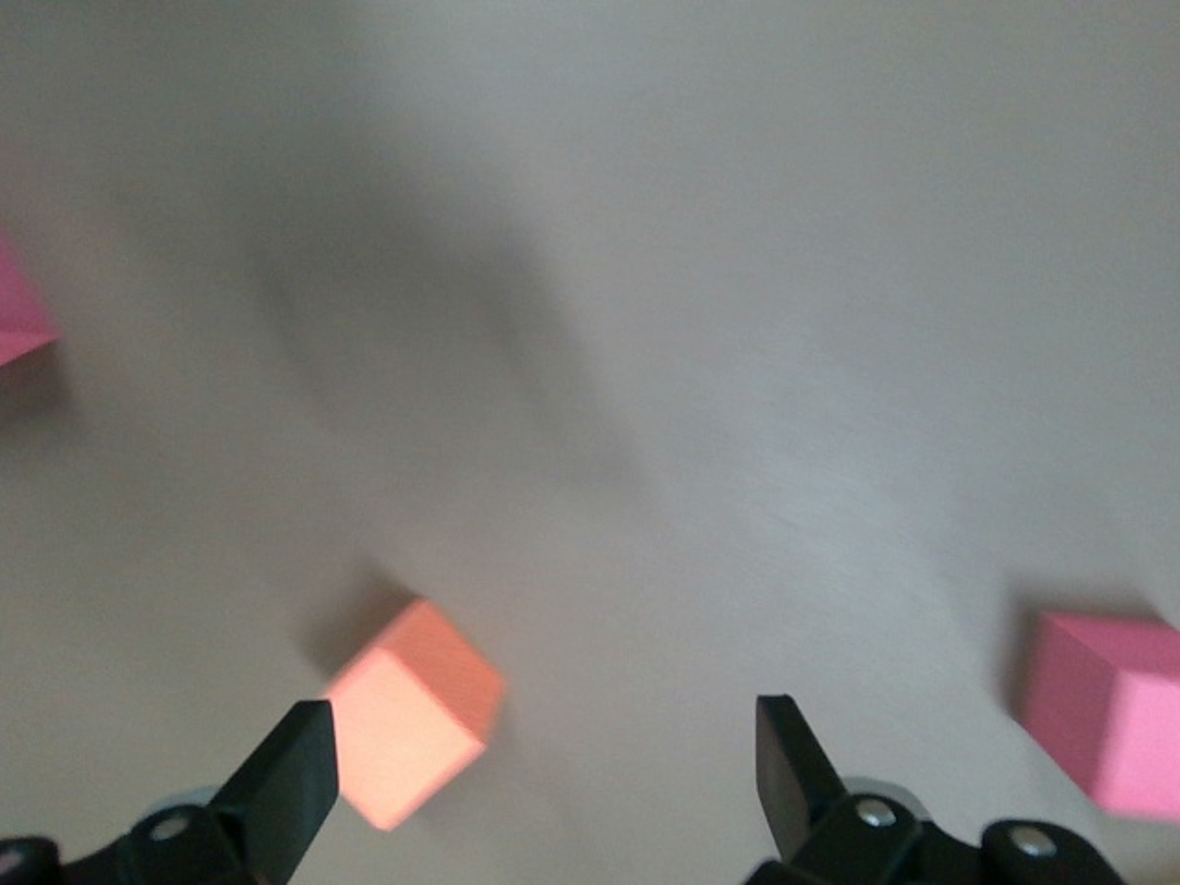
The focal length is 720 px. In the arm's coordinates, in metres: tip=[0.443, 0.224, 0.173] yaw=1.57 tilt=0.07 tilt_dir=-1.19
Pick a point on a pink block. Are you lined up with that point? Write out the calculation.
Pink block: at (1103, 686)
Going straight down, the gripper lands at: (593, 516)
Gap right in the image ≈ 0.210 m
Gap up in the image ≈ -0.059 m
Image right, in the arm's axes = (cos(yaw), sin(yaw)) = (cos(1.57), sin(1.57)) = (0.001, 1.000)
Image up, in the arm's axes = (-sin(yaw), cos(yaw)) = (-1.000, 0.001)
Move = gap right × image right + gap up × image up = 0.210 × (0.001, 1.000) + (-0.059) × (-1.000, 0.001) = (0.059, 0.210) m
New position = tip + move = (0.443, 0.224) + (0.059, 0.210) = (0.502, 0.434) m
Distance to move = √(0.059² + 0.210²) = 0.218 m
Lined up (within 0.02 m)? 0.218 ≥ 0.02, so no
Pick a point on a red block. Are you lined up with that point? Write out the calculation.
Red block: at (415, 699)
Going straight down, the gripper lands at: (593, 516)
Gap right in the image ≈ -0.071 m
Gap up in the image ≈ -0.062 m
Image right, in the arm's axes = (cos(yaw), sin(yaw)) = (cos(1.57), sin(1.57)) = (0.001, 1.000)
Image up, in the arm's axes = (-sin(yaw), cos(yaw)) = (-1.000, 0.001)
Move = gap right × image right + gap up × image up = -0.071 × (0.001, 1.000) + (-0.062) × (-1.000, 0.001) = (0.062, -0.071) m
New position = tip + move = (0.443, 0.224) + (0.062, -0.071) = (0.505, 0.153) m
Distance to move = √(0.062² + (-0.071)²) = 0.094 m
Lined up (within 0.02 m)? 0.094 ≥ 0.02, so no
